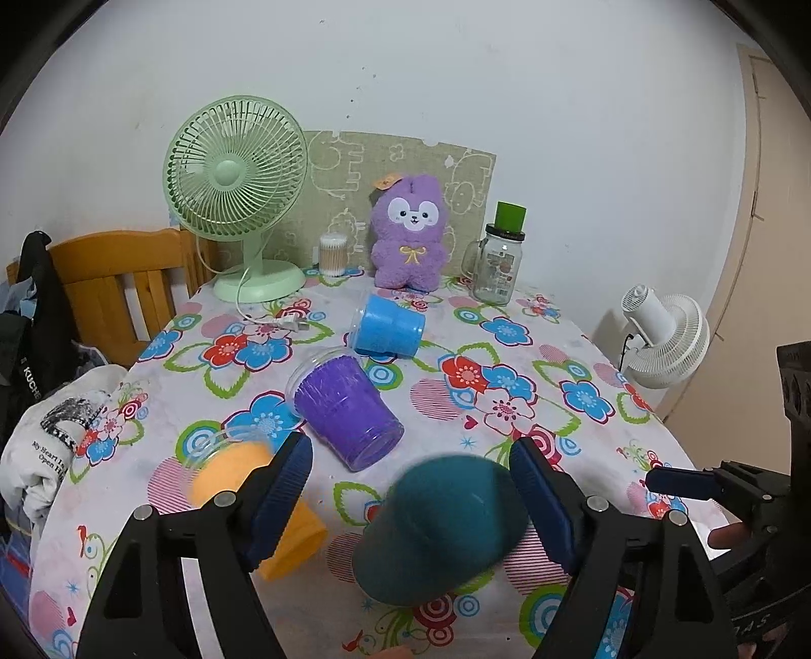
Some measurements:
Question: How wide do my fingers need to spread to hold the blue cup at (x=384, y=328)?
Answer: About 8.0 centimeters across.

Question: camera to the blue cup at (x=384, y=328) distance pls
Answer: The blue cup at (x=384, y=328) sits about 34.3 centimeters away.

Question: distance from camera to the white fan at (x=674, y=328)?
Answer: About 58.9 centimeters from the camera.

